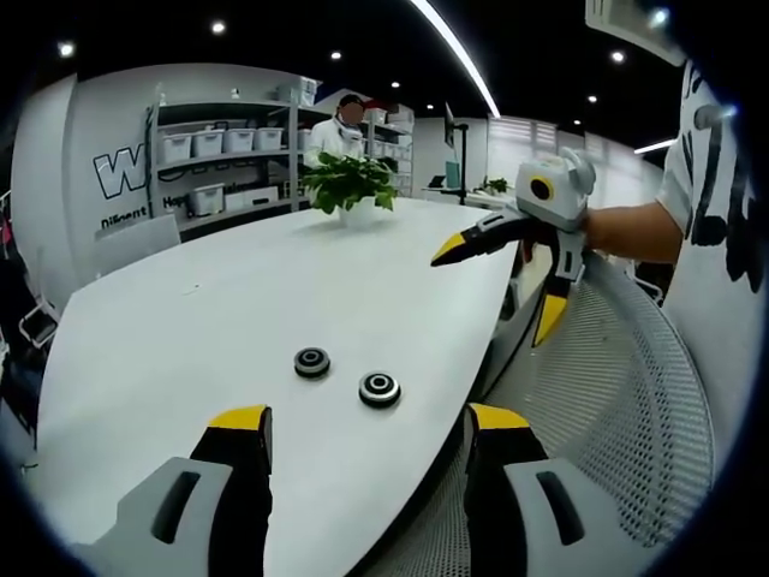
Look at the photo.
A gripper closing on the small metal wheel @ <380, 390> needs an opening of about 4.2 cm.
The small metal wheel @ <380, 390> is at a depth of 24.7 cm.
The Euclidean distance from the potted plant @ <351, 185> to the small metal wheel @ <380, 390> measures 79.2 cm.
